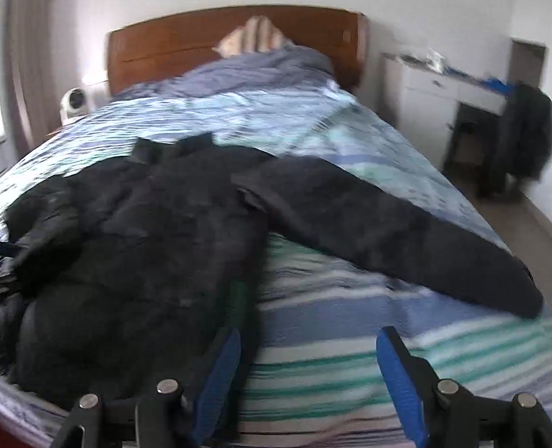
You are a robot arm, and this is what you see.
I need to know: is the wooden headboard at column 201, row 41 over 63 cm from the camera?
Yes
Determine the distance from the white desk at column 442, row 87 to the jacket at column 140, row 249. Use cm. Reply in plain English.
164.8 cm or so.
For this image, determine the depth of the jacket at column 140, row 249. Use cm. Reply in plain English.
It's 28.0 cm away.
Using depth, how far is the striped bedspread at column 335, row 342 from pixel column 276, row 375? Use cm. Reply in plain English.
It comes to 5.6 cm.
